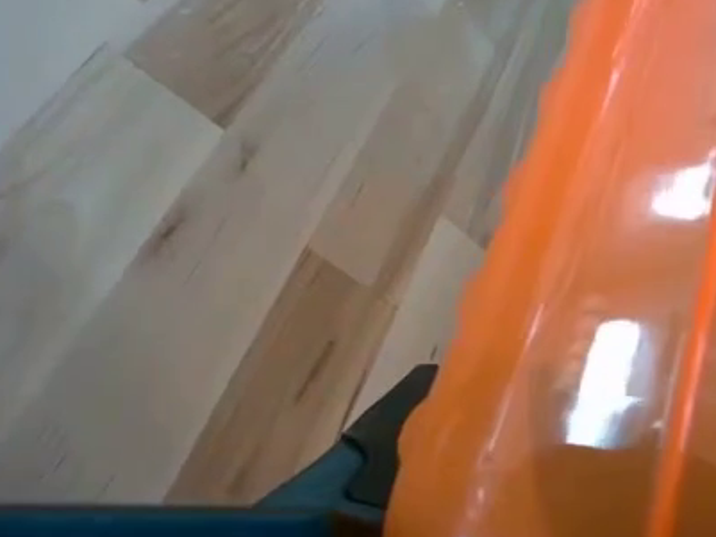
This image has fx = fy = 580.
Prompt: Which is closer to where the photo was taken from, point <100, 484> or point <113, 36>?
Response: Point <100, 484>.

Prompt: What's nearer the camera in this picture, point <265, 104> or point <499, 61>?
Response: Point <265, 104>.

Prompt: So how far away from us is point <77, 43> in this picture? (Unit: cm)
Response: Roughly 19.7 centimeters.

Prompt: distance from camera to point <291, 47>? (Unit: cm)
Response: Roughly 23.5 centimeters.

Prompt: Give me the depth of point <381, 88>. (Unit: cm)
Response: Roughly 25.3 centimeters.

